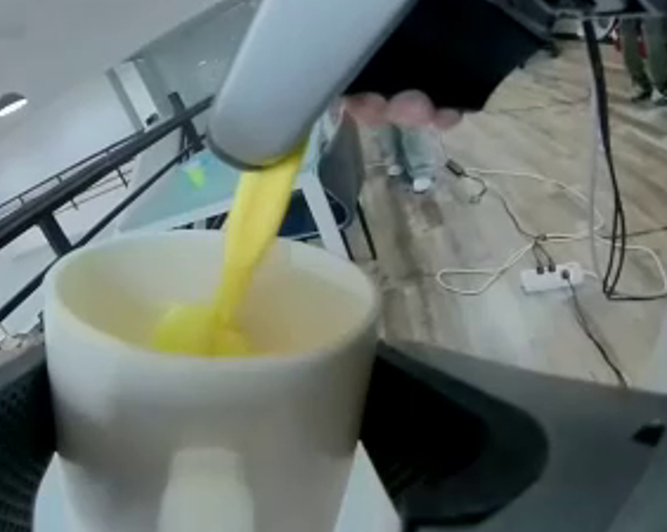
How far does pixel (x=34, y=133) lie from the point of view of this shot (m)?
4.41 m.
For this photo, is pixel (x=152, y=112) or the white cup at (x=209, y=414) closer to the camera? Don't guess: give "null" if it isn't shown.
The white cup at (x=209, y=414).
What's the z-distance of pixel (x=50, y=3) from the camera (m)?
3.15 m.
